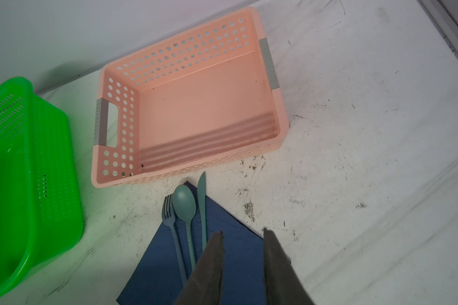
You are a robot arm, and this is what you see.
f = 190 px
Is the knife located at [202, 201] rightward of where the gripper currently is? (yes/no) no
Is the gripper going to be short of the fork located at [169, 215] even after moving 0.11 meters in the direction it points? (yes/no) yes
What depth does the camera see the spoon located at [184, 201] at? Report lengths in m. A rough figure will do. 0.30 meters
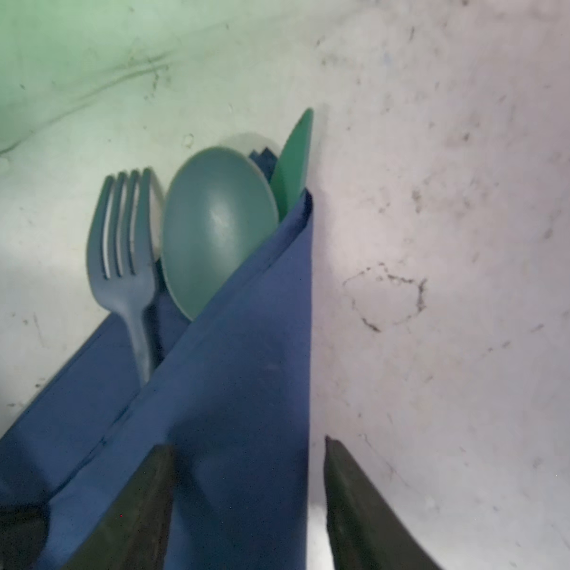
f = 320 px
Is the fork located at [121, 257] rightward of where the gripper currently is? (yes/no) no
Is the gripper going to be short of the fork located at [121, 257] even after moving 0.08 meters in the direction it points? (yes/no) no
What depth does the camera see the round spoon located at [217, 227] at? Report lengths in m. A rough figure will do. 0.09 meters
